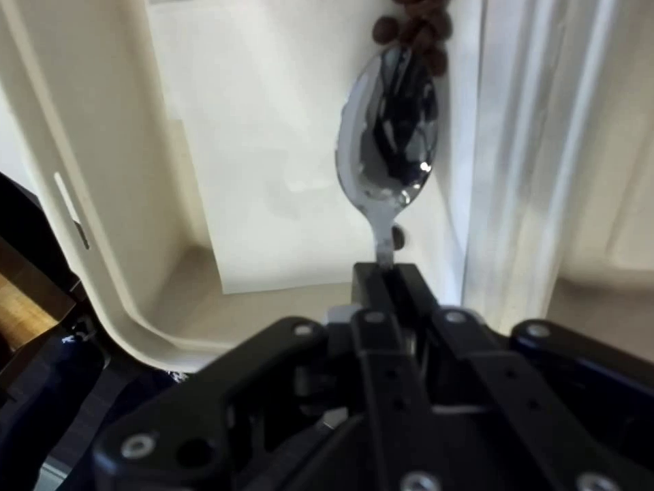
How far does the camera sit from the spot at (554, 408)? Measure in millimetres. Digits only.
90
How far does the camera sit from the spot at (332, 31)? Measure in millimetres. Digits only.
169
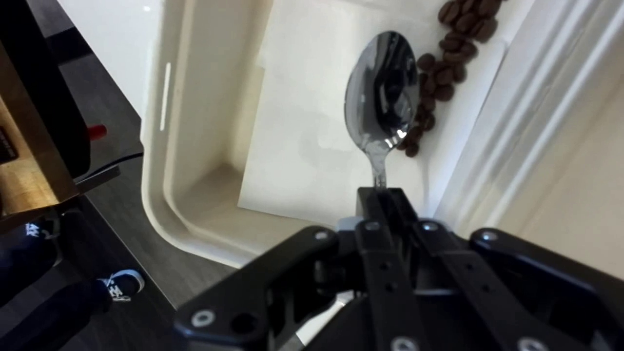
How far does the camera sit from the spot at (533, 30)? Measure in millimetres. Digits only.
165
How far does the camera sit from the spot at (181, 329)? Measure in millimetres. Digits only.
80
